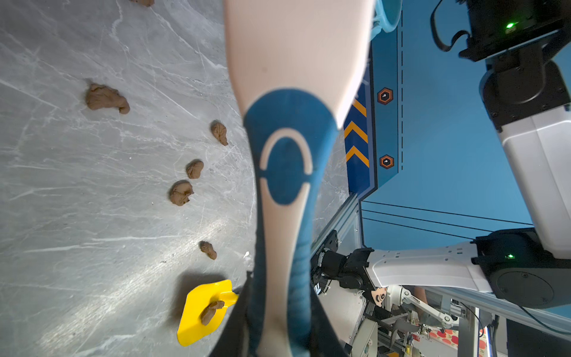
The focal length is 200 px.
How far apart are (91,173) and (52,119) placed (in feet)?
0.166

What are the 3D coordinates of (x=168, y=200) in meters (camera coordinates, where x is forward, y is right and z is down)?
(0.247, -0.137, 0.028)

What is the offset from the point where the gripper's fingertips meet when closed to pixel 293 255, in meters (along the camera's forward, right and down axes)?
(-0.038, 0.004, -0.029)

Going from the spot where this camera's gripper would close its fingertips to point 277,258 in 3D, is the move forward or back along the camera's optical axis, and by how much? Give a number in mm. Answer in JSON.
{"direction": "back", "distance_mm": 38}

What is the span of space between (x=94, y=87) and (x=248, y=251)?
0.290 metres

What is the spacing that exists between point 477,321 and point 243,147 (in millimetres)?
1030

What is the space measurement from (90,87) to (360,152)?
70.4cm

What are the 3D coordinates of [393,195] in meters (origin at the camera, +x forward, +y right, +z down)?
(0.699, 0.401, 0.064)

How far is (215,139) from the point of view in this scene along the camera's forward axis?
0.955 ft

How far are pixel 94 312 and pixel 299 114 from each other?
28.0 cm

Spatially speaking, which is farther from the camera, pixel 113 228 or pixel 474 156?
pixel 474 156

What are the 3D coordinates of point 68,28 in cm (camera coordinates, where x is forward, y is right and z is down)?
(17.4, -18.4, -12.1)

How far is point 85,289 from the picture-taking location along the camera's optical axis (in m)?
0.193

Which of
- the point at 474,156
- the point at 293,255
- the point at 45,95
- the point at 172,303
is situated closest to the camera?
the point at 293,255

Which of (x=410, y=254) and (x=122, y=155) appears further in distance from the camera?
(x=410, y=254)

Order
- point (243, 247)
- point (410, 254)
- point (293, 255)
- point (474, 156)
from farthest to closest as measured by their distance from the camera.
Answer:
1. point (474, 156)
2. point (410, 254)
3. point (243, 247)
4. point (293, 255)

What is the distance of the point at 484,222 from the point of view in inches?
22.61

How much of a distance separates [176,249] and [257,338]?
0.235 m

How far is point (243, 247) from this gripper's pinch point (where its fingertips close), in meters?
0.265

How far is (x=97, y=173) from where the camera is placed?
19.5 centimetres

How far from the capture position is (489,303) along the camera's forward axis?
0.614m

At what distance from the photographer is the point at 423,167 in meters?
0.618

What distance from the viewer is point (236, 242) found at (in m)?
0.334

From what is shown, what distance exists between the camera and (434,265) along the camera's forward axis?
0.356m

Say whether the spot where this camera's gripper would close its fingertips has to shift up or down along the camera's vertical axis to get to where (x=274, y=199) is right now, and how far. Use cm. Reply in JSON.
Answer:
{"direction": "up", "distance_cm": 4.4}

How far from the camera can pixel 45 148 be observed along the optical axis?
0.169 m

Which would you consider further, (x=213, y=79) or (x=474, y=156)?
(x=474, y=156)
